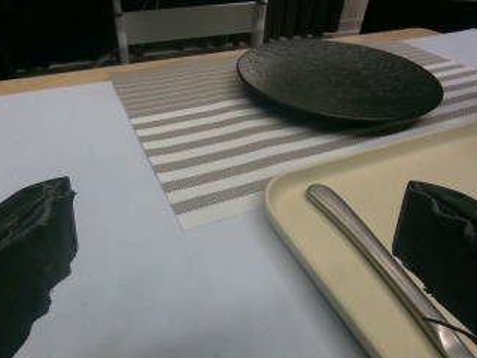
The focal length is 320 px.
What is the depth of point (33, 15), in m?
1.749
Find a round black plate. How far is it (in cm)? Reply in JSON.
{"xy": [339, 79], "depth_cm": 36.7}
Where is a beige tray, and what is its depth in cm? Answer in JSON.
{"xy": [306, 185], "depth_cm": 23.2}
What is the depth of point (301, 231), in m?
0.200
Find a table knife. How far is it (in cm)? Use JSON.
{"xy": [373, 252], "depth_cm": 18.6}
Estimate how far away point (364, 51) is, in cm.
40.3
